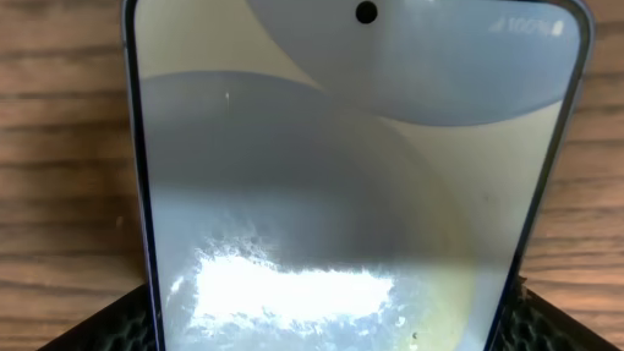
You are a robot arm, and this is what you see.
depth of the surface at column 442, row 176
approximately 76 millimetres
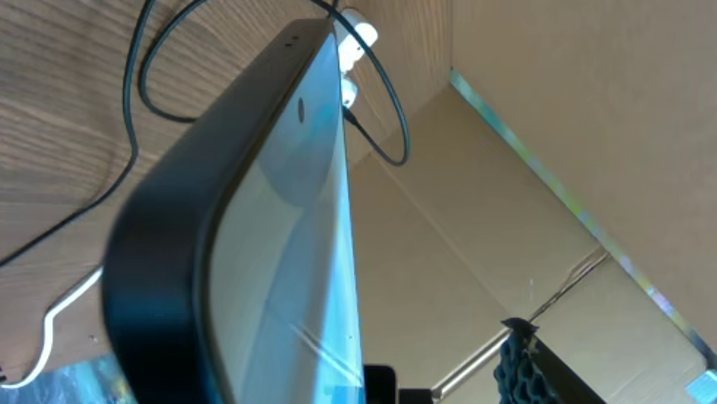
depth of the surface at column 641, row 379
approximately 832 millimetres
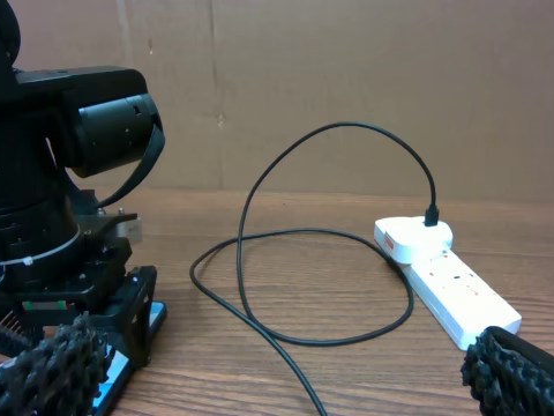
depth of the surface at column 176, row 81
approximately 590 millimetres
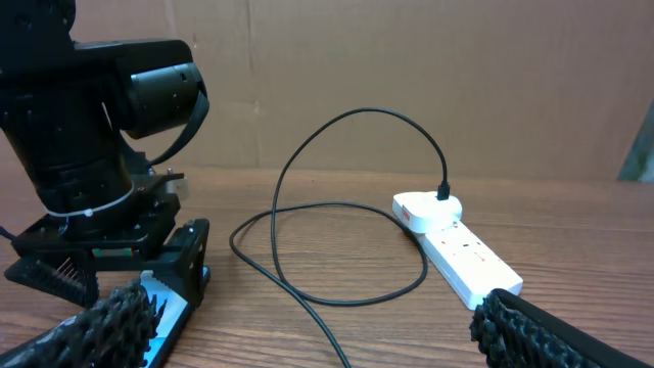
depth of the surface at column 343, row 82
approximately 569 millimetres
